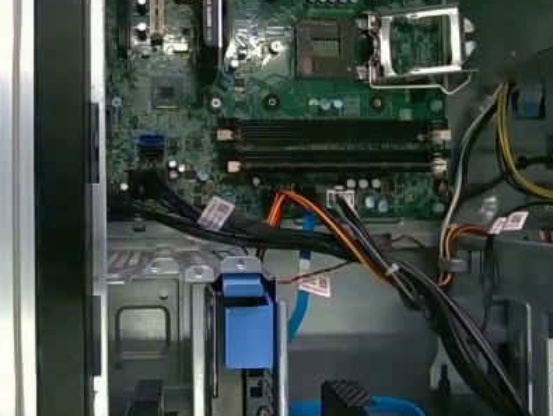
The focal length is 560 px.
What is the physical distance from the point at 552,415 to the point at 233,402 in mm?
142

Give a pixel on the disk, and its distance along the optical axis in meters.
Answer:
(249, 332), 0.238 meters

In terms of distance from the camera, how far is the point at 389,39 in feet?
1.292

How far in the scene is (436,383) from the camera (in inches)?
14.31

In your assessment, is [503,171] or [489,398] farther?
[503,171]

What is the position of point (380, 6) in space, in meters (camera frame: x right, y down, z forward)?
(0.072, -0.143, 0.398)

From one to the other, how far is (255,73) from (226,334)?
0.207 metres

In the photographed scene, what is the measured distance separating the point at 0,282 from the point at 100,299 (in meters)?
0.189

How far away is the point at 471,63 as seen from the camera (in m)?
0.389

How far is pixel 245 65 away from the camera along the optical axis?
38.0 centimetres

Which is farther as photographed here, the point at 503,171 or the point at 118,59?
the point at 503,171

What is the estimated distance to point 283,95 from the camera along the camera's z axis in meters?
0.385

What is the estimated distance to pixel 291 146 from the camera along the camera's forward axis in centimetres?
38.0

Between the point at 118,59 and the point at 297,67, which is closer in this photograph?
the point at 118,59

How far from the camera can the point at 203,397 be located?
0.238 metres

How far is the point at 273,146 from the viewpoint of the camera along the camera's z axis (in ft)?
1.235

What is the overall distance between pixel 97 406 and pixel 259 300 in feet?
0.263

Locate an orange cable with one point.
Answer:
[325,216]

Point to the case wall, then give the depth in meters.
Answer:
(66,129), 0.206 meters

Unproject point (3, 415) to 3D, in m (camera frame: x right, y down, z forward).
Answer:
(-0.186, 0.142, 0.362)
